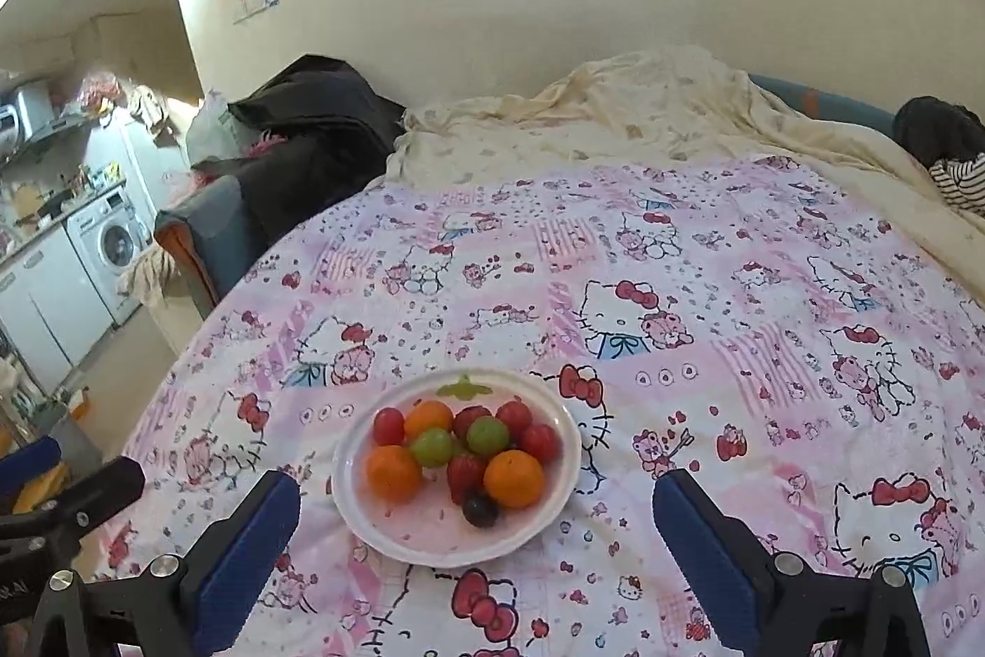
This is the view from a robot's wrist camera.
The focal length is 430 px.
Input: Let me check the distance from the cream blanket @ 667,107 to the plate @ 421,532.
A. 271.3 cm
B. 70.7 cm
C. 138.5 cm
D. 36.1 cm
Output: C.
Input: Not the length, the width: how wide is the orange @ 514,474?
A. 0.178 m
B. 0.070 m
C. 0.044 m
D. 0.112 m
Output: C.
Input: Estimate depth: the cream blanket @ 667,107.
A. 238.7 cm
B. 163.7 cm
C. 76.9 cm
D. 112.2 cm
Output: D.
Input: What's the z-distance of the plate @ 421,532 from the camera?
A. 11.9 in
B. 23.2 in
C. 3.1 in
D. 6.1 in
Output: A.
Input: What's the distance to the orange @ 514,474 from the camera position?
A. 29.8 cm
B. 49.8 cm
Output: A.
